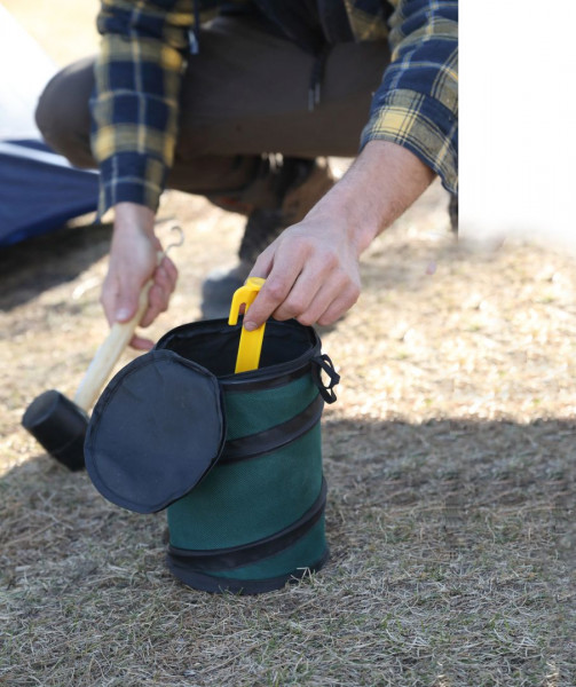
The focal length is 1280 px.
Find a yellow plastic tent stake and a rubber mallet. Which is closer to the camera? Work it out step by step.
Yellow plastic tent stake: pixel (247, 337), depth ≈ 126.7 cm
Rubber mallet: pixel (72, 416), depth ≈ 157.2 cm
Compare the depths: 126.7 < 157.2
Answer: yellow plastic tent stake
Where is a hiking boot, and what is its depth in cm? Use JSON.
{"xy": [265, 222], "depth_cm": 212.3}
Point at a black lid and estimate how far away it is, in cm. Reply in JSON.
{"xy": [155, 432], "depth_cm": 122.4}
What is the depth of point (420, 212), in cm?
261.1
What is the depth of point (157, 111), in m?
1.724
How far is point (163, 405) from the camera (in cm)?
122.4
